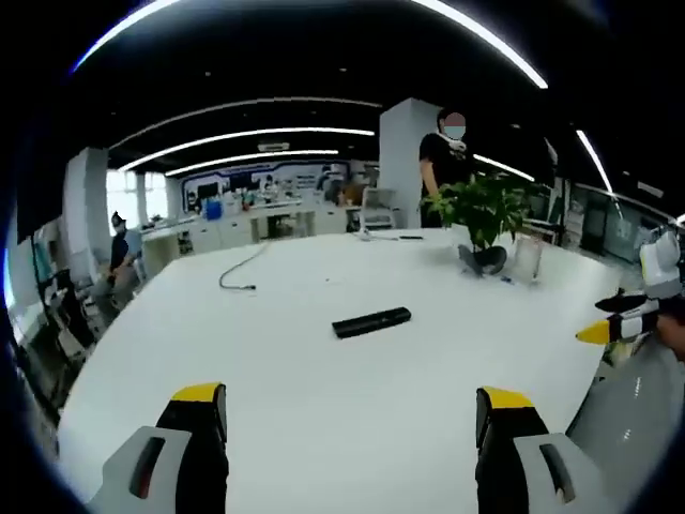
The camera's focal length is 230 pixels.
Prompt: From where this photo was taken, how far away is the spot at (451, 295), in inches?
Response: 19.8

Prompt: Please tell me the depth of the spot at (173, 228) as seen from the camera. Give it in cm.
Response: 205.9

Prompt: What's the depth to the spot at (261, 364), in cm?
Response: 30.5

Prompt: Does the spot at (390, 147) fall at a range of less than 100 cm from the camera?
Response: No.

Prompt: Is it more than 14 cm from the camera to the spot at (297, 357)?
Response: Yes.

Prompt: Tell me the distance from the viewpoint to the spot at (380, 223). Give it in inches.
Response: 107.7

